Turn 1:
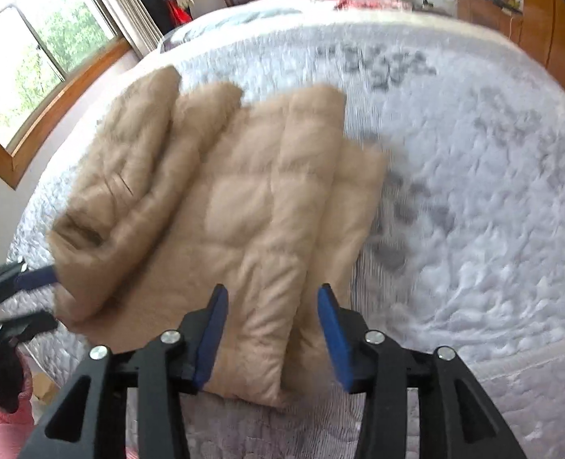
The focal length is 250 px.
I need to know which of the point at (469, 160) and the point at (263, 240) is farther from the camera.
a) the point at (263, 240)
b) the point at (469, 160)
b
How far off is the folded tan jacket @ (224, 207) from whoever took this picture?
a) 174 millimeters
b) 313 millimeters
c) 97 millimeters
a
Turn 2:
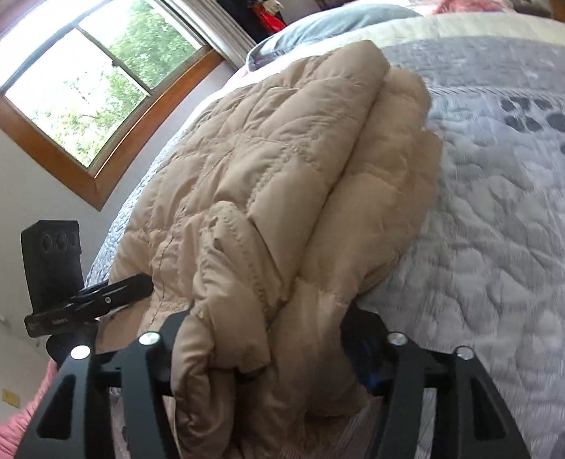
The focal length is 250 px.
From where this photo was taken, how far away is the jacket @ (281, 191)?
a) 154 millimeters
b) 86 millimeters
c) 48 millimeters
b
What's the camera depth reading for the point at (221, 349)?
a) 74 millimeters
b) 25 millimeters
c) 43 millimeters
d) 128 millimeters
a
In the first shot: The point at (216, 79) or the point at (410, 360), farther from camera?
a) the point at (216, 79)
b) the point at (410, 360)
a
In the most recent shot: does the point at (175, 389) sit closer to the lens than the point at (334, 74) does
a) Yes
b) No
a
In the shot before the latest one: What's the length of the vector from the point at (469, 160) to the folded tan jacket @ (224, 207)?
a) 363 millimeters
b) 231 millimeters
b
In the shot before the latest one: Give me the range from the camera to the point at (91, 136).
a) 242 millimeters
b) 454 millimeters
b
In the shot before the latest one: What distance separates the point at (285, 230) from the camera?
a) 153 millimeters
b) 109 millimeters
a
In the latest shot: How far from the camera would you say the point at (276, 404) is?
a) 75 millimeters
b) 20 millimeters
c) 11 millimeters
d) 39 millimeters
a
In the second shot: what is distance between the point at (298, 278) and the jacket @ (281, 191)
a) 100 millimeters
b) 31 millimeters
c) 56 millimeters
b
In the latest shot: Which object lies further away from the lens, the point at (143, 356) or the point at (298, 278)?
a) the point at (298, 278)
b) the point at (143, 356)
a
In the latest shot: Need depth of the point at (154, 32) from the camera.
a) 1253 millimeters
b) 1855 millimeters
a
